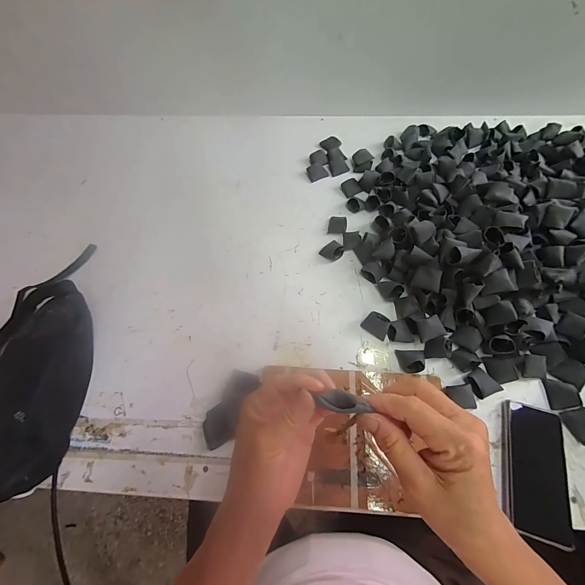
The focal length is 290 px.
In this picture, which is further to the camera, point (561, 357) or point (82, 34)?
point (82, 34)

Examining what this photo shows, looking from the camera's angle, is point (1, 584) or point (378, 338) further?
point (1, 584)

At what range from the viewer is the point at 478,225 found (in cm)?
51.9

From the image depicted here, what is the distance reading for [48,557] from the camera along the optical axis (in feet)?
3.430

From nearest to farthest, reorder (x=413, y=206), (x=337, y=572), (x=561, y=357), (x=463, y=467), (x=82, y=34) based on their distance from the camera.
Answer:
(x=463, y=467), (x=337, y=572), (x=561, y=357), (x=413, y=206), (x=82, y=34)

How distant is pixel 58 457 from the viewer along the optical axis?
1.393 feet

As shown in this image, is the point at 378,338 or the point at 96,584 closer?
the point at 378,338

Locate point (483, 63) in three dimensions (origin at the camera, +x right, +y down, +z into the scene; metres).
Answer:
(0.524, -0.627, 0.807)

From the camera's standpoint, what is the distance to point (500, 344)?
1.479ft

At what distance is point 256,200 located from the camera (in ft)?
2.241

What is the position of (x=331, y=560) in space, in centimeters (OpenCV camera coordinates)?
(4.5, 30.9, 34.0)

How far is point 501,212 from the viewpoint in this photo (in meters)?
0.504

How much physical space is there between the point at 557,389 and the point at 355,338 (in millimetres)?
305

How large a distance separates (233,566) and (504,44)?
3.776 ft

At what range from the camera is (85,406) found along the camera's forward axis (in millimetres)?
467

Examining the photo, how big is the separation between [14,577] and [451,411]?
1.625 m

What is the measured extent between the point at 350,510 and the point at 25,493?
42.3 centimetres

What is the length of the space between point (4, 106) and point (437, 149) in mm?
1409

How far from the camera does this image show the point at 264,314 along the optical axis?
1.757 ft

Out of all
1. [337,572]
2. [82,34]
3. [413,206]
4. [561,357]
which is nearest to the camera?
[337,572]

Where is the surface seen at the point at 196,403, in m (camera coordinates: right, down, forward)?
(-0.152, 0.176, 0.468)

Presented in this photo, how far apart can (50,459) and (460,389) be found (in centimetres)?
60.1

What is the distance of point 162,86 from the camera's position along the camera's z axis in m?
1.015
